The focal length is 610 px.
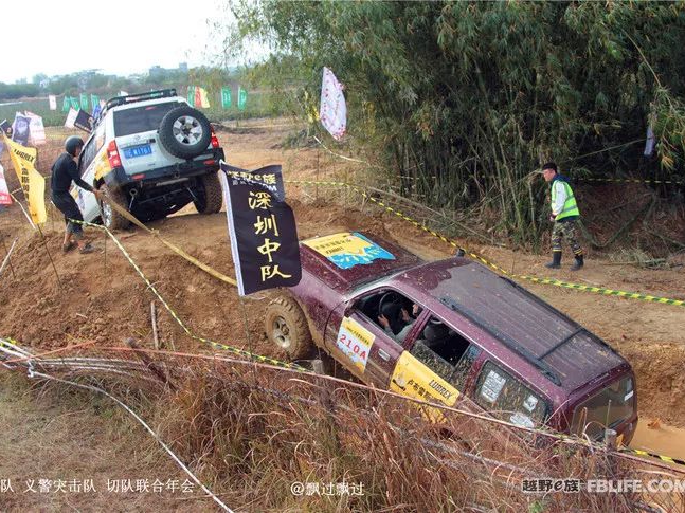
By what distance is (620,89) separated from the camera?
27.6 feet

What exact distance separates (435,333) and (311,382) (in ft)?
3.95

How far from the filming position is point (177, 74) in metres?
59.6

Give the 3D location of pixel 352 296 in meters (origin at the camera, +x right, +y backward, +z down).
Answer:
(0.09, -5.68, 0.37)

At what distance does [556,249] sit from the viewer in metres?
8.52

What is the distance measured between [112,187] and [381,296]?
4.83 meters

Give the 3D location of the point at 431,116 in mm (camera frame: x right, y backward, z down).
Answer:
(1348, -9355, -2121)

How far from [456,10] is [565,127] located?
7.40 feet

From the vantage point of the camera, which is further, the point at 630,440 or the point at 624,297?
the point at 624,297

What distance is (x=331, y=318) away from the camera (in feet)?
19.0

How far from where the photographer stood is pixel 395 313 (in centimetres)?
573

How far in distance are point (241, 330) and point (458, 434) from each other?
3837 mm

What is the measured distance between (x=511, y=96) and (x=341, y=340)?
518 centimetres

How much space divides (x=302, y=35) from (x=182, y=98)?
2.32m

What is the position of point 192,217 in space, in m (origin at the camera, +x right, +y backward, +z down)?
(-2.43, -9.87, -0.63)

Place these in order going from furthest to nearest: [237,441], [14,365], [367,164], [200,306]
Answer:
[367,164] → [200,306] → [14,365] → [237,441]

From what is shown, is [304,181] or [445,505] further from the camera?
[304,181]

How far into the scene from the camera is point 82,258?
8.21 meters

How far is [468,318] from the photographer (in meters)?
5.02

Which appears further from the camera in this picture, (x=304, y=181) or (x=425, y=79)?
(x=304, y=181)

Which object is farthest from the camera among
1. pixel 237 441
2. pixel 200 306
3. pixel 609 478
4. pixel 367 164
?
pixel 367 164

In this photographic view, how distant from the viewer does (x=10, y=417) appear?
5736 millimetres

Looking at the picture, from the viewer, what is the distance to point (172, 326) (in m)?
7.27
